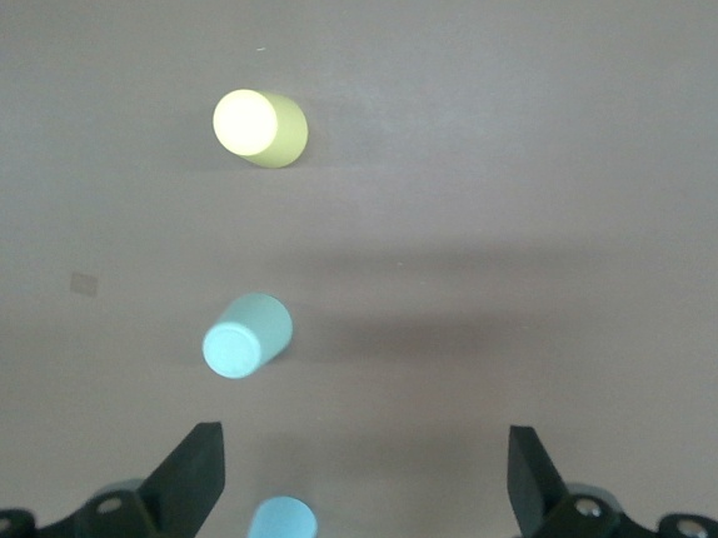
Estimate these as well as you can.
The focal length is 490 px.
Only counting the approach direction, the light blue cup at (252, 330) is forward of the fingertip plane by 28.8 centimetres.
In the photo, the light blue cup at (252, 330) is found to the left of the gripper.
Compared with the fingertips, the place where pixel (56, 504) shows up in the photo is lower.
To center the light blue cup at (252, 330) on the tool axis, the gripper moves 12.9 centimetres to the left and 3.9 centimetres down.
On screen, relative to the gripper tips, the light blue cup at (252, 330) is higher.
